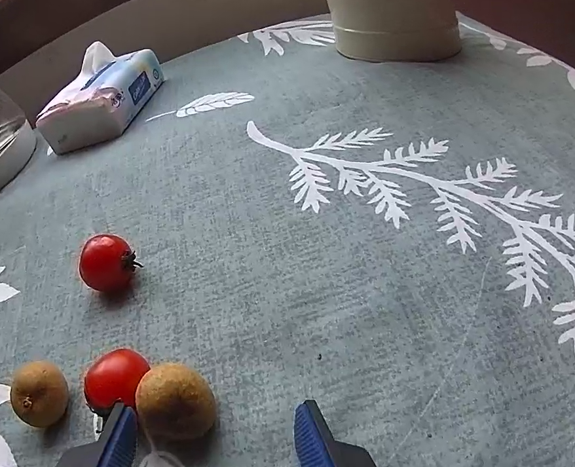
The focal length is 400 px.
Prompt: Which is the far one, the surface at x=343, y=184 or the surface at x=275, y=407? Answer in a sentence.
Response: The farther one is the surface at x=343, y=184.

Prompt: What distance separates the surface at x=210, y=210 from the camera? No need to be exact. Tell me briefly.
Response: Estimated at 22 cm.

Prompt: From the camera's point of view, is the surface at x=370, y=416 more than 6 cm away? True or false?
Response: true

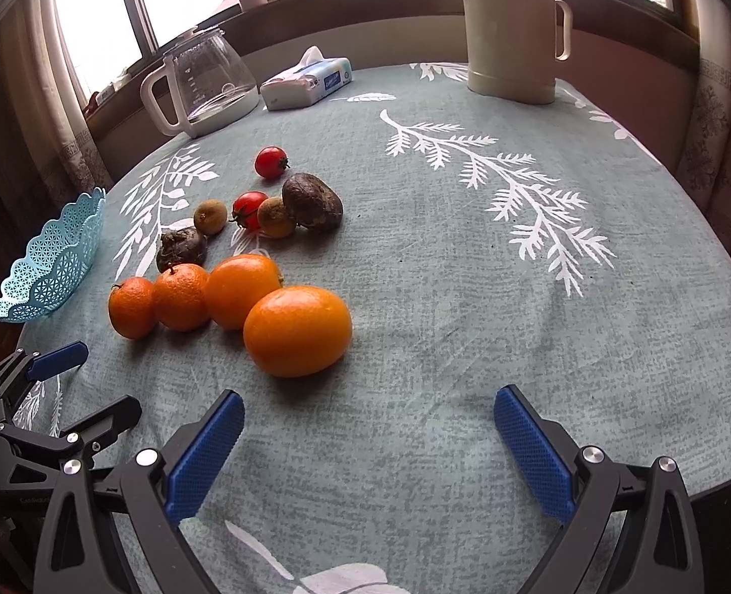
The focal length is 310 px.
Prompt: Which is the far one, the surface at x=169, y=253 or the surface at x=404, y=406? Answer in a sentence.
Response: The farther one is the surface at x=169, y=253.

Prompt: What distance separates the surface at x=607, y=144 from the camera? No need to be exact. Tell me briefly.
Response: Estimated at 20 cm.

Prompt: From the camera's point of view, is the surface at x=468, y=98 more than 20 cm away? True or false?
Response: true

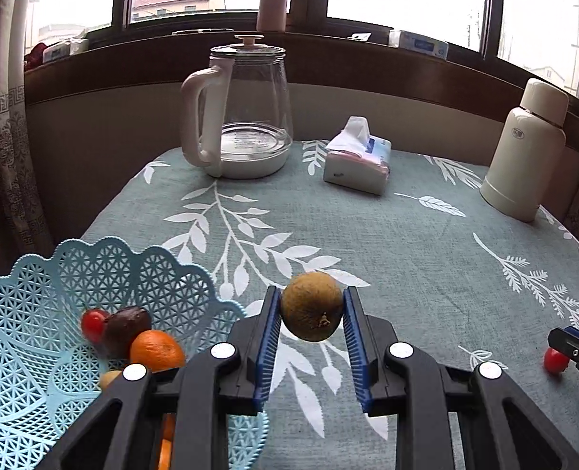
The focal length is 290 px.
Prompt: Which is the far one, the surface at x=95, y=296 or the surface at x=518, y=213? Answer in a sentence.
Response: The farther one is the surface at x=518, y=213.

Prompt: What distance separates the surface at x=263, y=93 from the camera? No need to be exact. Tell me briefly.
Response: Estimated at 38 cm.

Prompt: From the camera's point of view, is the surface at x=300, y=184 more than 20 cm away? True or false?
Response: true

